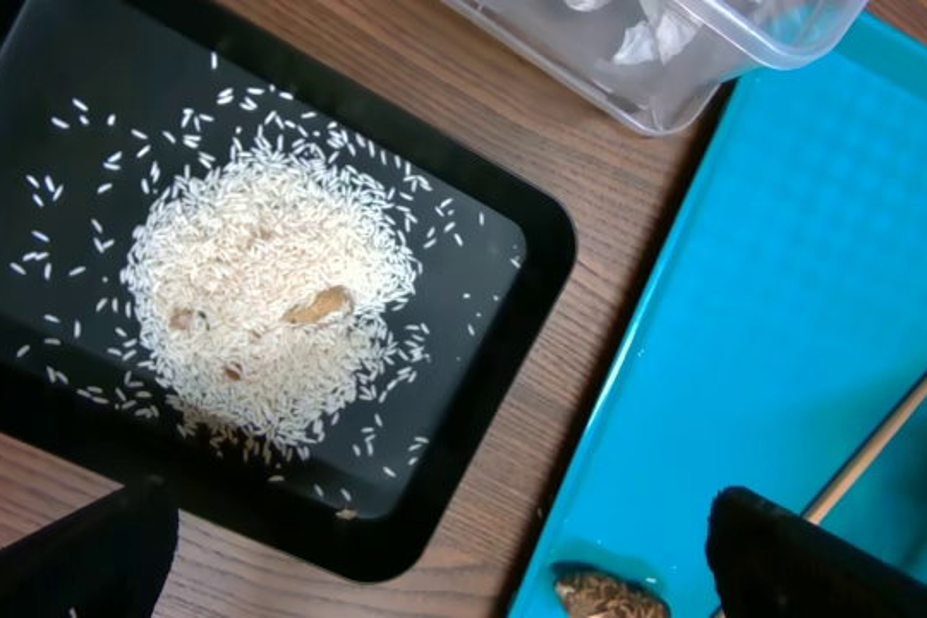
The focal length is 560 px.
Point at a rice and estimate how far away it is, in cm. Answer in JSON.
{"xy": [273, 232], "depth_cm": 24.9}
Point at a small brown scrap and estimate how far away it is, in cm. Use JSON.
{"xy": [330, 301], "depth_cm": 25.3}
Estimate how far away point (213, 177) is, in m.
0.250
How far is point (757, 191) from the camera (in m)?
0.287
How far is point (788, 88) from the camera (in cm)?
28.4
